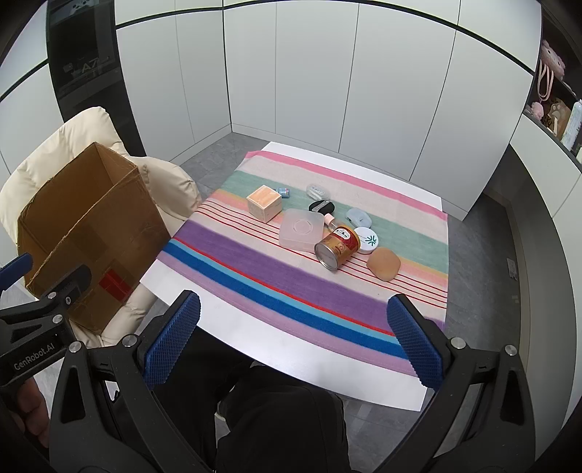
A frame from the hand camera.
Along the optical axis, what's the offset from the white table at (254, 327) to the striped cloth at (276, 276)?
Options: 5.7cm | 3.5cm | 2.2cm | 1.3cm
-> 5.7cm
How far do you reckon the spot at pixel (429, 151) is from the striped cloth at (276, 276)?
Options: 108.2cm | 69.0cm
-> 108.2cm
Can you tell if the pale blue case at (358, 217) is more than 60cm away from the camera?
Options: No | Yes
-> No
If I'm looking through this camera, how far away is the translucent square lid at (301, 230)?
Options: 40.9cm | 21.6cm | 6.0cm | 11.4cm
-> 40.9cm
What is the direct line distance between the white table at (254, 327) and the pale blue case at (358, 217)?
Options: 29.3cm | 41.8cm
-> 29.3cm
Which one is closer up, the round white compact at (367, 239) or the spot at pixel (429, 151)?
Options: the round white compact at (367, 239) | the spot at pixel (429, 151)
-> the round white compact at (367, 239)
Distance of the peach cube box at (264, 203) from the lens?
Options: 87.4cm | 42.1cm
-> 42.1cm
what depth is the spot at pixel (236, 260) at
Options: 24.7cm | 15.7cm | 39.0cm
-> 39.0cm
